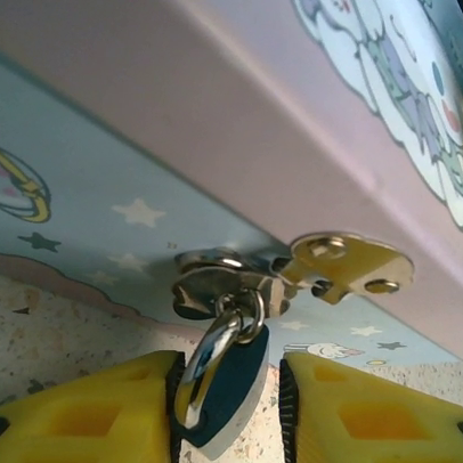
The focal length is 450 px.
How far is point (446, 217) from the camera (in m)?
0.063
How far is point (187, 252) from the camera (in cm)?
6.8
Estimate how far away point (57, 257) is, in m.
0.076
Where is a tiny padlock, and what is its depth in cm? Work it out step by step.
Pixel: (222, 380)
Edge pixels: (192, 445), (263, 300)
Apparent span = √((263 − 192)² + (445 − 300)²) = 161 px
Real span ≈ 2.7 cm
Distance = focal length × real span / apparent span = 450 × 2.7 / 161 = 7.5 cm
